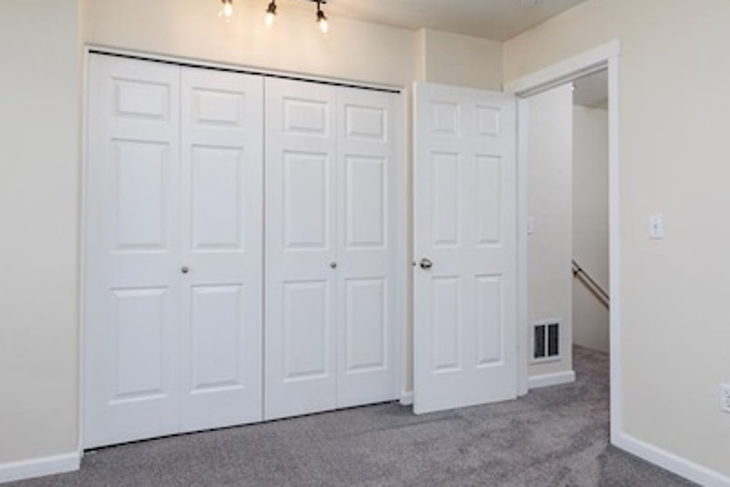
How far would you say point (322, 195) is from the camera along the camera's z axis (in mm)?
3277

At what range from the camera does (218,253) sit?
3039 millimetres

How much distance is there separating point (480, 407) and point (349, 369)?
2.88 feet

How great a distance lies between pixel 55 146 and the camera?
254 centimetres

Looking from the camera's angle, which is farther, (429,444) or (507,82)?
(507,82)

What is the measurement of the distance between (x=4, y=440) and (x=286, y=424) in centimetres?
136

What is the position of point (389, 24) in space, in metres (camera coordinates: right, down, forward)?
(0.16, -1.42, 3.39)

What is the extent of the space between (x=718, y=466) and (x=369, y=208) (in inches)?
88.0

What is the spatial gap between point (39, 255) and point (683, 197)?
305 centimetres

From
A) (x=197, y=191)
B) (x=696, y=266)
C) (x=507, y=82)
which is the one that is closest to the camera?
(x=696, y=266)

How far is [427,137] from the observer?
3.32m

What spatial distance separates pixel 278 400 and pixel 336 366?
41 centimetres

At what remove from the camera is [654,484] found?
2.35 meters

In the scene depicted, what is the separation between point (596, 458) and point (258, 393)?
6.13 feet

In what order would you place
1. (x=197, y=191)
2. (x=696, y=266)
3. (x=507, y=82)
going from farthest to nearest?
(x=507, y=82) → (x=197, y=191) → (x=696, y=266)

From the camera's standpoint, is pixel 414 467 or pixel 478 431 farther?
pixel 478 431

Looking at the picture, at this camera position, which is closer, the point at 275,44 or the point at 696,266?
the point at 696,266

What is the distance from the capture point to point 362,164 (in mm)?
3371

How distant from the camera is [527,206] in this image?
3.86 meters

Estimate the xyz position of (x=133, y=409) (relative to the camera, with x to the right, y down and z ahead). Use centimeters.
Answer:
(-124, 89, 287)

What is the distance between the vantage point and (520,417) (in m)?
3.21

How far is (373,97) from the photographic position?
341 cm

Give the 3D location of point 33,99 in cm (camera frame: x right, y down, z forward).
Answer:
(-155, -68, 249)
